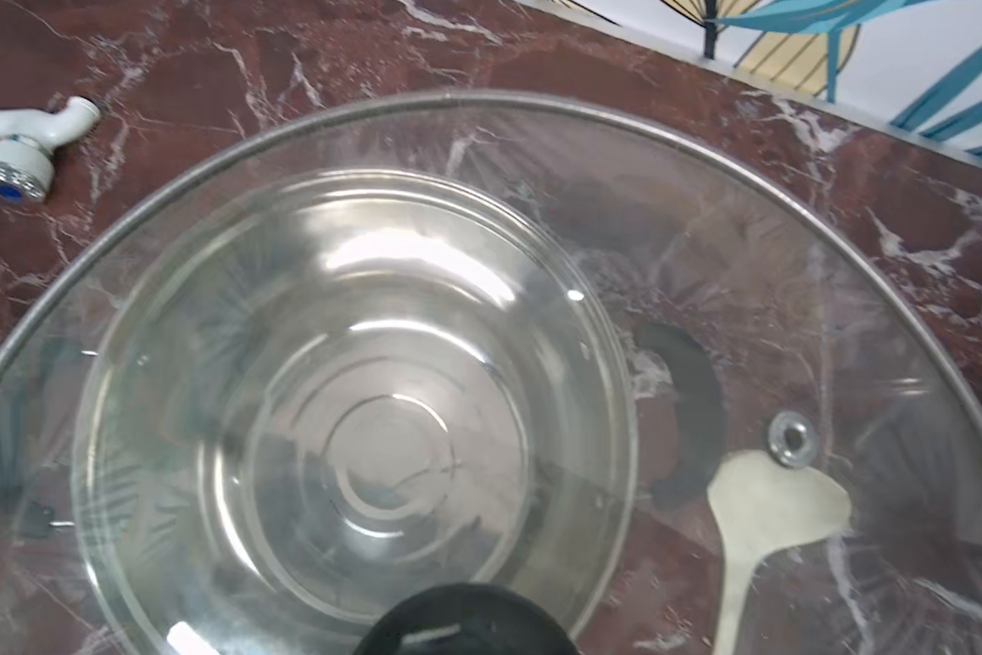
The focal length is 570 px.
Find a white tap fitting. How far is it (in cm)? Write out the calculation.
Pixel: (22, 131)
Opposite edges: (17, 109), (21, 200)
Size in pixels = sqrt((21 - 17)^2 + (200 - 109)^2) = 91 px
Actual size ≈ 6.8 cm
Depth = focal length * actual size / size in pixels = 570 * 6.8 / 91 = 42.6 cm
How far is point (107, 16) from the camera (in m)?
0.481
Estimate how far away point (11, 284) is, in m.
0.407
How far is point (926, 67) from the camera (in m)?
0.452
